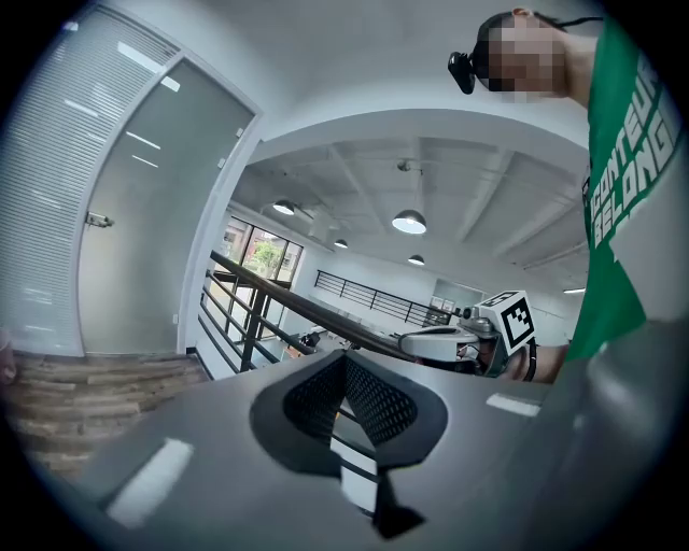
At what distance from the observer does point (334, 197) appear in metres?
4.663

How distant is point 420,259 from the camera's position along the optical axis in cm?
470.7

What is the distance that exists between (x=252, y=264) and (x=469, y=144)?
6213 millimetres

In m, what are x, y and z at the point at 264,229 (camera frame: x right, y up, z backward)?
(-2.705, 1.374, -5.001)

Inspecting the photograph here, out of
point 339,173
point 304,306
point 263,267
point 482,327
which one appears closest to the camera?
point 482,327

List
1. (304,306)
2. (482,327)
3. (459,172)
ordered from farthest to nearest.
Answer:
(459,172) > (304,306) > (482,327)

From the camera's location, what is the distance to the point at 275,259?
18.882 ft

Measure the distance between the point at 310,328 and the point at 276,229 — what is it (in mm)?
4312

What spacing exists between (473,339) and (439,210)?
15.655 ft

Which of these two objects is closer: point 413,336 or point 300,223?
point 413,336

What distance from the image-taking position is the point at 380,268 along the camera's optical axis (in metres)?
6.406

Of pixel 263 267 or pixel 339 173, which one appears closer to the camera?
pixel 339 173

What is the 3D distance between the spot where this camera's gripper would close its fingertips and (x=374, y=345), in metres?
0.537

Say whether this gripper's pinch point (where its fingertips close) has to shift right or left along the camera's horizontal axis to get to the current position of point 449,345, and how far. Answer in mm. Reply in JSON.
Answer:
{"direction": "right", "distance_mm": 126}

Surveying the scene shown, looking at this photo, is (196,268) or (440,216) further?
(440,216)

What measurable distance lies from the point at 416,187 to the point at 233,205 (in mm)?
4285

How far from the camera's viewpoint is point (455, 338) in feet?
0.585

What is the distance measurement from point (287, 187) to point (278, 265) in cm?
288.9

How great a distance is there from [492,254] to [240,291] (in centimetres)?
881.0

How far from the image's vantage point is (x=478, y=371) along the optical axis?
16.7 cm

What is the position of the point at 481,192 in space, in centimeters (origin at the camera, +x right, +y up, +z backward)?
(283.0, 164.5, -260.4)

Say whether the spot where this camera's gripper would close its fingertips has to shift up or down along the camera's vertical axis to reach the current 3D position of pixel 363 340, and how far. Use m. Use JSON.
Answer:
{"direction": "down", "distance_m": 0.220}

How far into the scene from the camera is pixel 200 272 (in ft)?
3.482

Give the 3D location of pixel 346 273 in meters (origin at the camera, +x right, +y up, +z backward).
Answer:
(0.018, -0.123, -6.869)

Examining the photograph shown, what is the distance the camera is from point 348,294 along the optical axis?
22.132 feet

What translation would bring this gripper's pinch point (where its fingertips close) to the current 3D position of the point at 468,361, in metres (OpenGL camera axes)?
(0.161, -0.070, -0.065)

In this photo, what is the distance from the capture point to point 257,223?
180.67 inches
